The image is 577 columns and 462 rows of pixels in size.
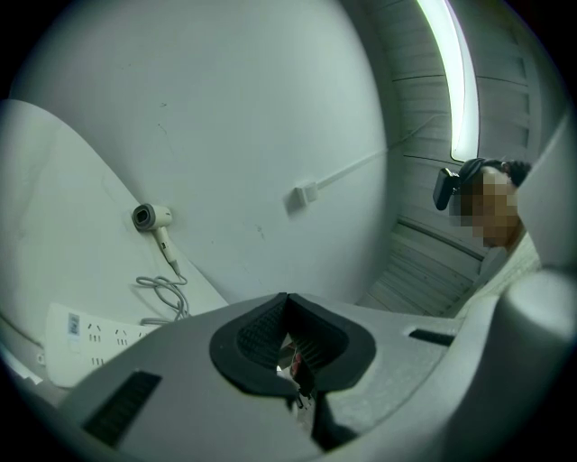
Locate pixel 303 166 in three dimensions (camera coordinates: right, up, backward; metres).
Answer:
(0.062, 0.266, -0.552)

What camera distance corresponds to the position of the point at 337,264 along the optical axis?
40.02 inches

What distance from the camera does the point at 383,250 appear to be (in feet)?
5.037

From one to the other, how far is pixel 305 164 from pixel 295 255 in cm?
46.3

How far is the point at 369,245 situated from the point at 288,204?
1.026 meters

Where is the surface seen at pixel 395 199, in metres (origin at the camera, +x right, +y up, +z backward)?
(1.104, 0.298, -1.188)

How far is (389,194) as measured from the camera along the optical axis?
106.4 cm

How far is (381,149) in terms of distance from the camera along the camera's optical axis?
78.4 cm

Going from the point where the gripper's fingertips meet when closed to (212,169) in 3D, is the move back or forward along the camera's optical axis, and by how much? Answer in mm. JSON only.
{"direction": "forward", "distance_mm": 282}

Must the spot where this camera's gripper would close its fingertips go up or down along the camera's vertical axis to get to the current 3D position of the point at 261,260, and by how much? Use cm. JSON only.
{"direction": "down", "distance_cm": 9.8}

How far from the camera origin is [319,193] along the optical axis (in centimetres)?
65.1

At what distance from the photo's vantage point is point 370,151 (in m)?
0.726

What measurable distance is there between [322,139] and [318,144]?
3.4 cm

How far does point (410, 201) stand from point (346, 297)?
4.401ft

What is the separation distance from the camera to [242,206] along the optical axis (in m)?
0.493

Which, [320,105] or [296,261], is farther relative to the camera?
[296,261]

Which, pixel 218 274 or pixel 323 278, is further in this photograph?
pixel 323 278

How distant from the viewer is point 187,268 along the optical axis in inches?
16.34

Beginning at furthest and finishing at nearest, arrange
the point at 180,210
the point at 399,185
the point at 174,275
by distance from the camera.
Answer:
the point at 399,185 > the point at 180,210 > the point at 174,275

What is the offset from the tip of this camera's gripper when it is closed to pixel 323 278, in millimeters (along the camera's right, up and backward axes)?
(253, -327, -876)

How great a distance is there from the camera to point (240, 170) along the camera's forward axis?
43.8 cm

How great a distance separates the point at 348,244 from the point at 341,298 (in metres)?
0.794

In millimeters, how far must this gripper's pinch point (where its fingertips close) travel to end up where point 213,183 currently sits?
448

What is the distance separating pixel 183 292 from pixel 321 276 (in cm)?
86.1

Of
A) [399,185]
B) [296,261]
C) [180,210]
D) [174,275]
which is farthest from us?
[399,185]

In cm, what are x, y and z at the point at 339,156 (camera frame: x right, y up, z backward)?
(25.7, 36.8, -62.4)

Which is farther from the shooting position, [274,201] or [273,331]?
[274,201]
